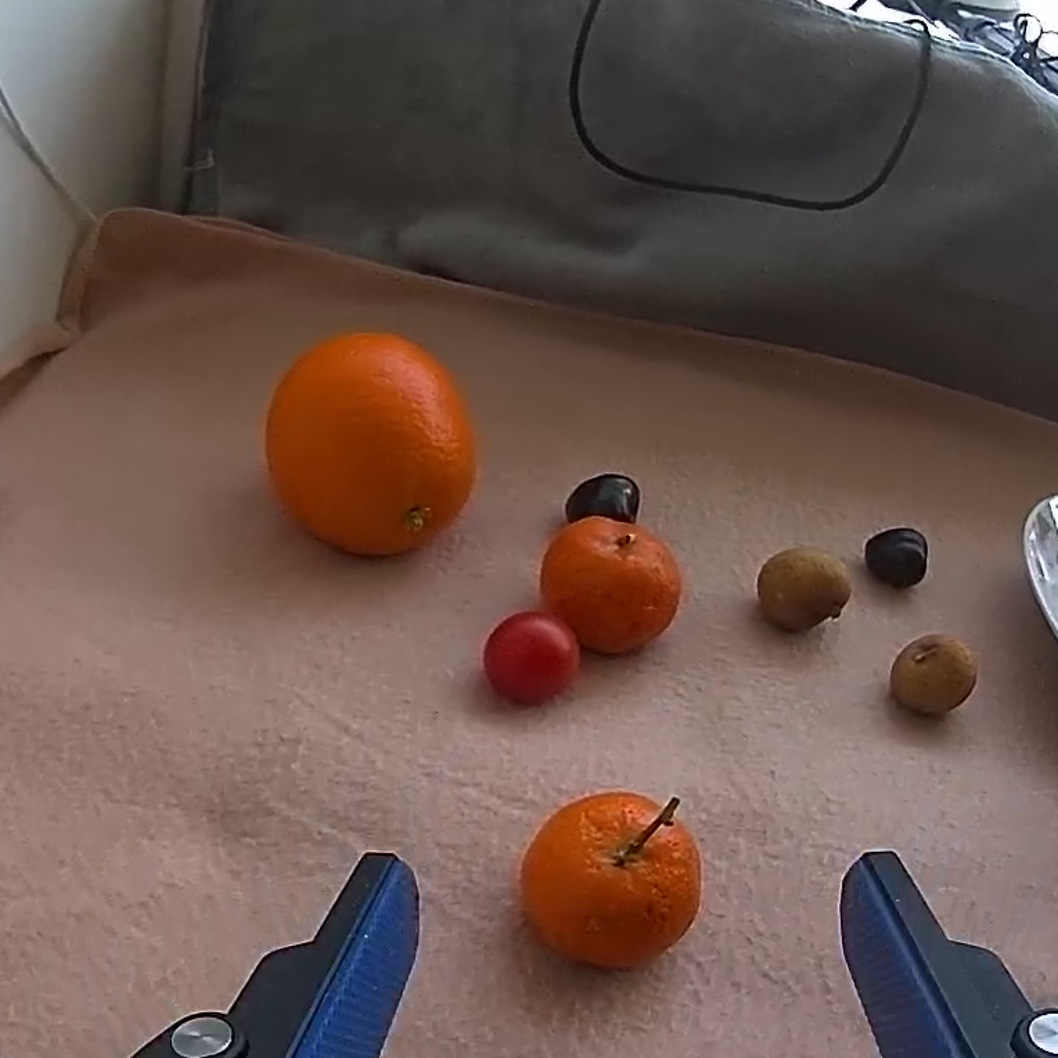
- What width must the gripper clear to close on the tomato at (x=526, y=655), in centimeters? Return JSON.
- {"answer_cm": 2.5}
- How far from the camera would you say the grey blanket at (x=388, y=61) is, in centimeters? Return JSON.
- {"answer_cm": 31.1}
